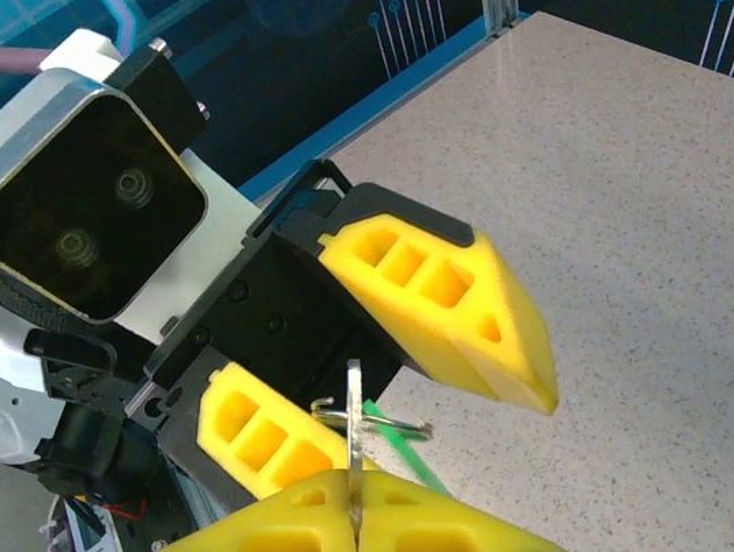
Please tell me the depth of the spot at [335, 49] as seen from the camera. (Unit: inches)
29.6
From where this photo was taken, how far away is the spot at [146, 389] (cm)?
14.2
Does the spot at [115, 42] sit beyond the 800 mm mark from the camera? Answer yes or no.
No
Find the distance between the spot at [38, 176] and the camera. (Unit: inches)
3.9
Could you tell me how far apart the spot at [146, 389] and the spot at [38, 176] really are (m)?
0.065
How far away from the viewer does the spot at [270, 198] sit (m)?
0.738
